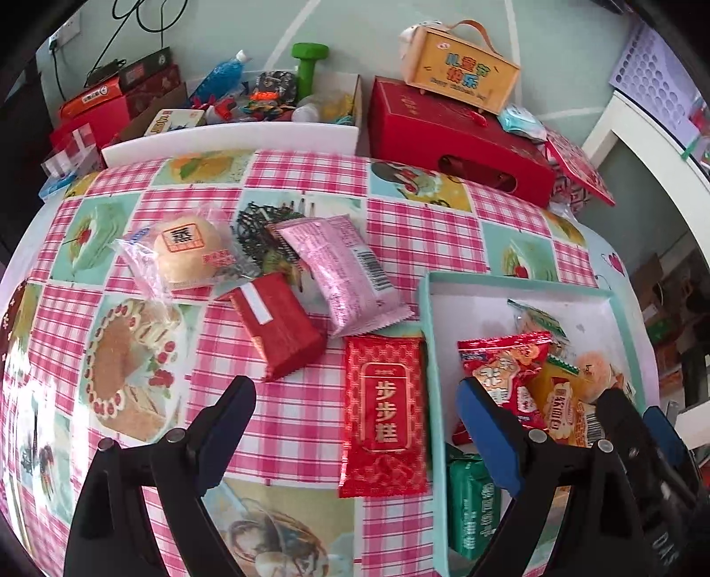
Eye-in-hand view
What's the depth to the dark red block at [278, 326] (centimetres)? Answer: 16.6 centimetres
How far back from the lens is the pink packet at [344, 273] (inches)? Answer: 7.0 inches
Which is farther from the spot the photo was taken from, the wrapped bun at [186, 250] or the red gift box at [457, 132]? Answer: The red gift box
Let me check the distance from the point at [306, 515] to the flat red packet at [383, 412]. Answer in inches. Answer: 3.4 inches
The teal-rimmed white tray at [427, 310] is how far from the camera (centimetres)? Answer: 18.5 centimetres
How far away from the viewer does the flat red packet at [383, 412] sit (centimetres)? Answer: 16.3 centimetres
